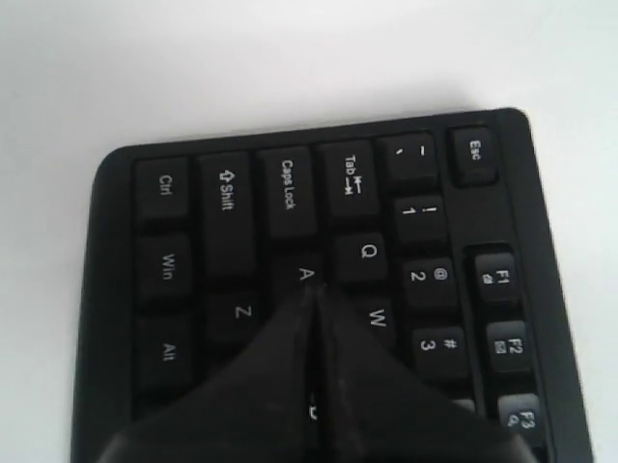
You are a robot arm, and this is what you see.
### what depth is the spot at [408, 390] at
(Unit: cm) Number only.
7.0

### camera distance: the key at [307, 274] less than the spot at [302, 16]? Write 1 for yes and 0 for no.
1

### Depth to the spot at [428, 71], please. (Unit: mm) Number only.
174

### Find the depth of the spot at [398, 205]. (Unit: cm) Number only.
14.2

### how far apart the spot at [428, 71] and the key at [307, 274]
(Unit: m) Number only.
0.089

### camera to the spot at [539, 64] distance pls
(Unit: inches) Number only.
6.9

